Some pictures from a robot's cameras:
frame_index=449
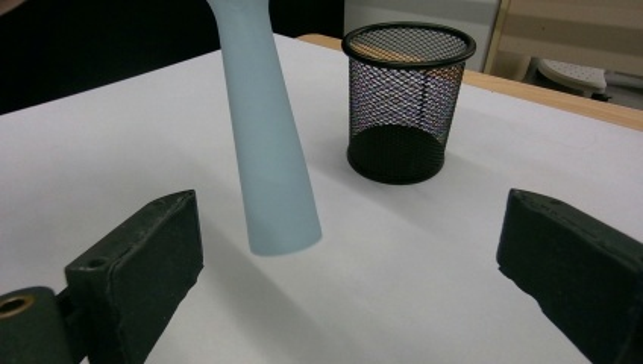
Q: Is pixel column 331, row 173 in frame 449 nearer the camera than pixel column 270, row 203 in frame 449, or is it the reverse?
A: pixel column 270, row 203 in frame 449
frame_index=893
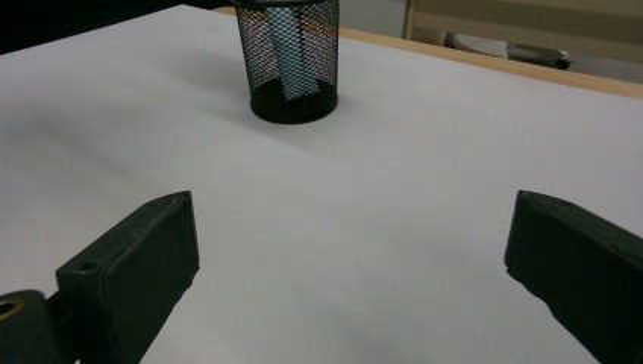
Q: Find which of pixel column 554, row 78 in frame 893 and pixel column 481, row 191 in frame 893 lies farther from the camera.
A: pixel column 554, row 78 in frame 893
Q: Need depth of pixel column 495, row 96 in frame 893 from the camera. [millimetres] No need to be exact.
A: approximately 315 millimeters
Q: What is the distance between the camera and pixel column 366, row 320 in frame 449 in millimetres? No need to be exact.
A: approximately 177 millimeters
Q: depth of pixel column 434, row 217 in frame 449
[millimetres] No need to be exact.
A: approximately 231 millimeters
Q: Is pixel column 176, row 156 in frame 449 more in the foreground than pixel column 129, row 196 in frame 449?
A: no
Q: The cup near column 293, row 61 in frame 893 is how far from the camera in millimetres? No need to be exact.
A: approximately 252 millimeters
